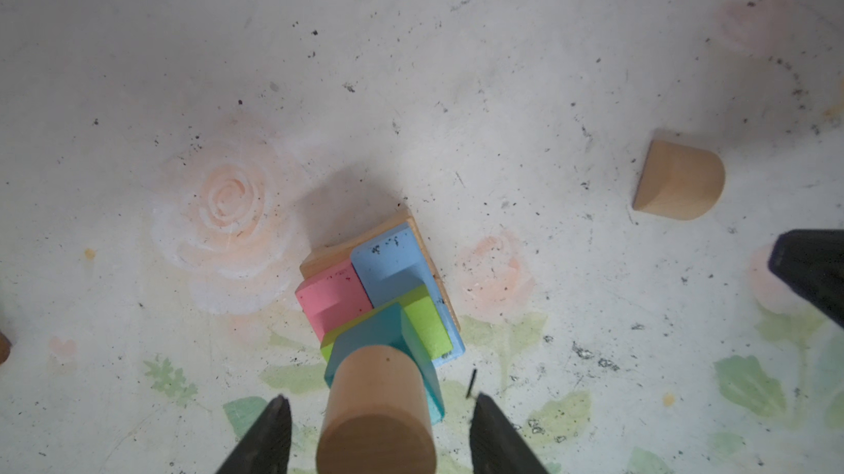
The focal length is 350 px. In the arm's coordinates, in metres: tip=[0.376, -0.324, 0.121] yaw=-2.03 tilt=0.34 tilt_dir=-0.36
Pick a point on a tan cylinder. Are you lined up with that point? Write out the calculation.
Tan cylinder: pixel (375, 455)
Where the gripper would land: (379, 422)
Gap right in the picture ≈ -0.001 m
Gap up in the picture ≈ 0.002 m
Picture right, in the arm's axes = (cos(yaw), sin(yaw)) = (cos(-2.03), sin(-2.03)) = (-0.443, -0.896)
Picture up, in the arm's axes = (-sin(yaw), cos(yaw)) = (0.896, -0.443)
Move = gap right × picture right + gap up × picture up = -0.001 × (-0.443, -0.896) + 0.002 × (0.896, -0.443) = (0.002, 0.000) m
Goal = tip + move = (0.376, -0.324) + (0.002, 0.000) = (0.378, -0.324) m
Distance to move = √(0.002² + 0.000²) = 0.002 m
Lined up (within 0.02 m)? 0.002 < 0.02, so yes
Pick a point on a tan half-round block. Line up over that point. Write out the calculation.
Tan half-round block: pixel (681, 184)
Where the gripper would land: (379, 422)
Gap right in the picture ≈ 0.146 m
Gap up in the picture ≈ 0.057 m
Picture right, in the arm's axes = (cos(yaw), sin(yaw)) = (cos(-2.03), sin(-2.03)) = (-0.443, -0.896)
Picture up, in the arm's axes = (-sin(yaw), cos(yaw)) = (0.896, -0.443)
Move = gap right × picture right + gap up × picture up = 0.146 × (-0.443, -0.896) + 0.057 × (0.896, -0.443) = (-0.014, -0.156) m
Goal = tip + move = (0.376, -0.324) + (-0.014, -0.156) = (0.362, -0.480) m
Distance to move = √((-0.014)² + (-0.156)²) = 0.157 m
Lined up before the move (within 0.02 m)? 0.157 ≥ 0.02, so no
